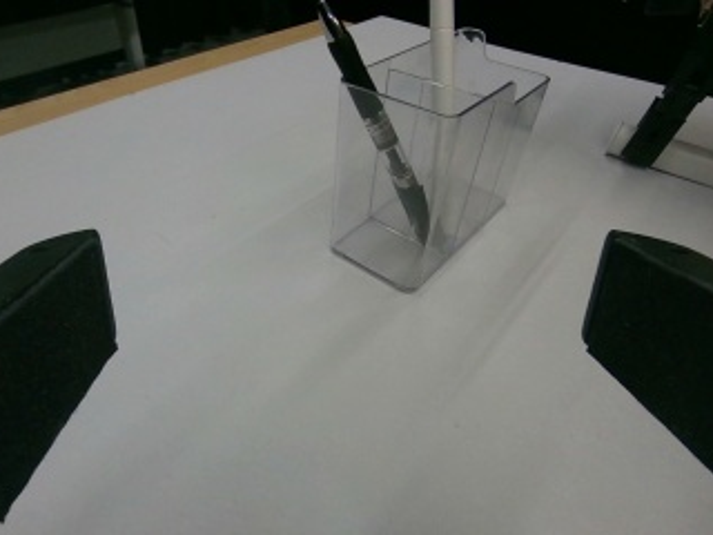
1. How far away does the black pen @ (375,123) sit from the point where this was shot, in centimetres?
22.3 cm
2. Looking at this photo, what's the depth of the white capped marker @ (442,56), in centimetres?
27.2 cm
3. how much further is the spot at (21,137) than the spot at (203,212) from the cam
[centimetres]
5.3 cm
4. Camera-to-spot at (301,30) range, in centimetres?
67.3 cm
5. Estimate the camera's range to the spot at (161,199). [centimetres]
31.7 cm
